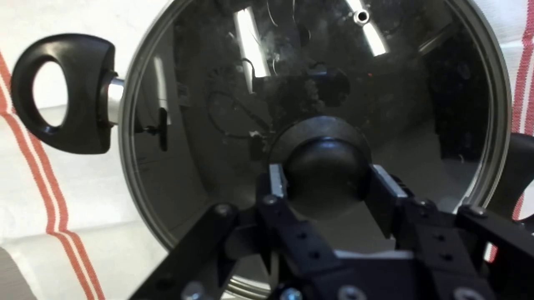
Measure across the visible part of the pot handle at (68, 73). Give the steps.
True span ≈ 8.3 cm
Opposite edges: (54, 148), (76, 33)
Apparent span = √((76 − 54)² + (148 − 33)²) = 117 px
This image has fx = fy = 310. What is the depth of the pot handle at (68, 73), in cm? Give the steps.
Distance = focal length × true span ÷ apparent span = 310 × 8.3 ÷ 117 = 22.0 cm
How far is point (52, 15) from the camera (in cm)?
29.0
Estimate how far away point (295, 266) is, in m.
0.087
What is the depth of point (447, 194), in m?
0.222
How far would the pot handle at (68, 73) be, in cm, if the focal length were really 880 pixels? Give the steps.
Distance = focal length × true span ÷ apparent span = 880 × 8.3 ÷ 117 = 62.4 cm
